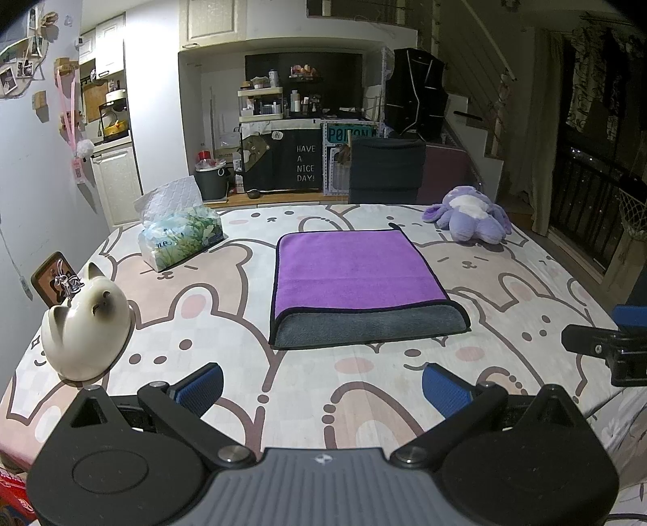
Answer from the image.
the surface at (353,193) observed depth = 1.368 metres
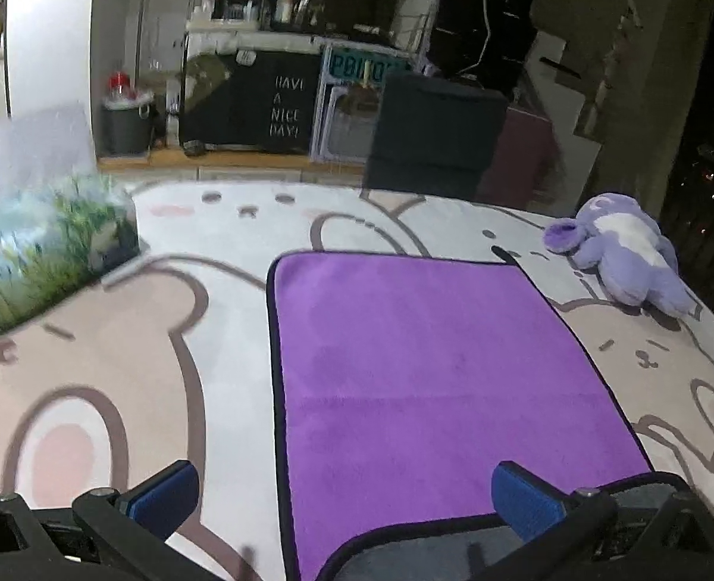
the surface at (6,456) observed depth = 0.196 metres
